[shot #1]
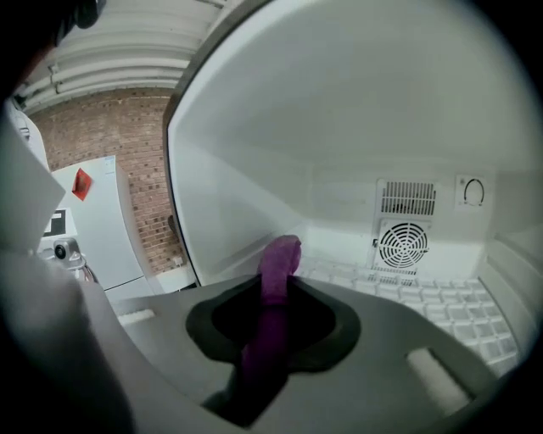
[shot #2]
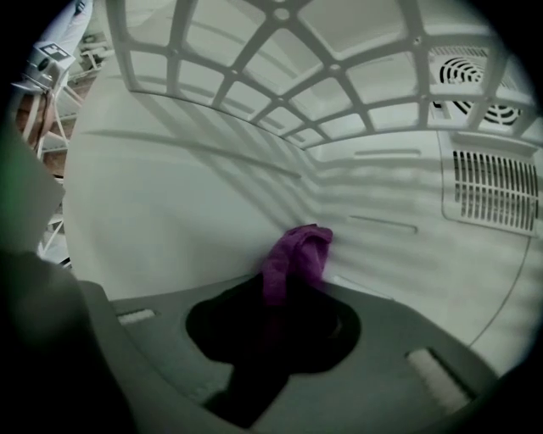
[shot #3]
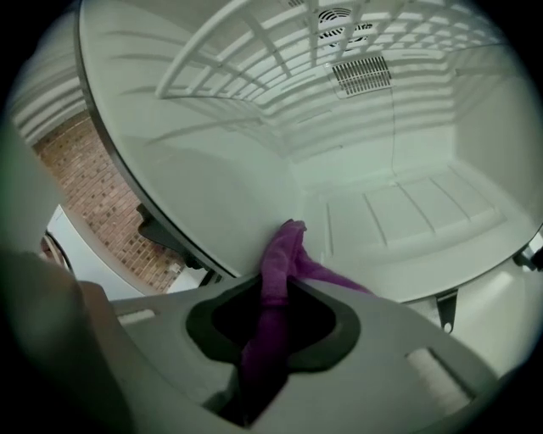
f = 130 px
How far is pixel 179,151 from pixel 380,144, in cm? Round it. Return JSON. {"answer_cm": 26}
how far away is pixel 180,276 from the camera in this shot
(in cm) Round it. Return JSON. {"answer_cm": 110}
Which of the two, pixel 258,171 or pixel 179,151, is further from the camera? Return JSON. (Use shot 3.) {"answer": "pixel 258,171"}
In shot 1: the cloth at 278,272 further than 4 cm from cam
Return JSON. {"answer": true}
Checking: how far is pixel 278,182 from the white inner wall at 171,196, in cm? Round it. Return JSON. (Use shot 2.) {"answer_cm": 8}
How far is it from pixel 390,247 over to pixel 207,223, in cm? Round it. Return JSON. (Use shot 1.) {"answer_cm": 24}
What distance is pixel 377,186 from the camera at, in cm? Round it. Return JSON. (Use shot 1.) {"answer_cm": 16}
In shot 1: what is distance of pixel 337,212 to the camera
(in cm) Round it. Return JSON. {"answer_cm": 20}
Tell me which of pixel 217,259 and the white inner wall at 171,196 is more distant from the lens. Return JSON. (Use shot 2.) {"answer": "pixel 217,259"}
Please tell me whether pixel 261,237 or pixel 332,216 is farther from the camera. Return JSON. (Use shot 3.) {"answer": "pixel 332,216"}
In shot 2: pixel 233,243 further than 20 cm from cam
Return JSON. {"answer": false}
